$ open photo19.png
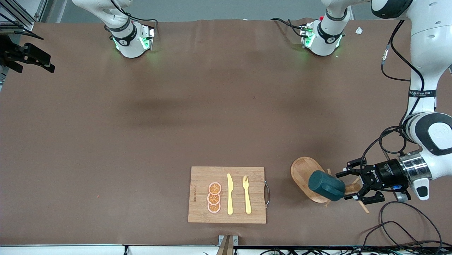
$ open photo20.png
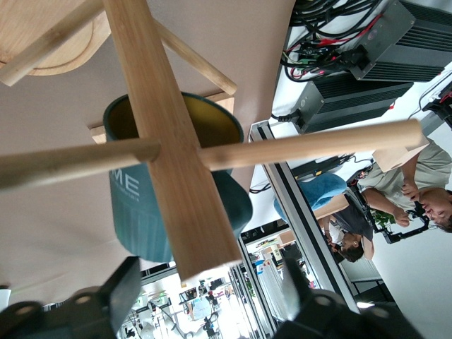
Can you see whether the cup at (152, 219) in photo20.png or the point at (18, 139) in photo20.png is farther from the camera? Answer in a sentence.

Ranking the cup at (152, 219) in photo20.png and the point at (18, 139) in photo20.png by depth, the farther comes out as the point at (18, 139) in photo20.png.

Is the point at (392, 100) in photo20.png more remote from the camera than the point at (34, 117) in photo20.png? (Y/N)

Y

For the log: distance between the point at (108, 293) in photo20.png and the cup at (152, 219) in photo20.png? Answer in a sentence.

The real-world distance between the point at (108, 293) in photo20.png and the cup at (152, 219) in photo20.png is approximately 3.9 centimetres.

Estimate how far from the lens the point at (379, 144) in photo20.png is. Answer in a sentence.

The distance between the lens and the point at (379, 144) in photo20.png is 9.5 centimetres.

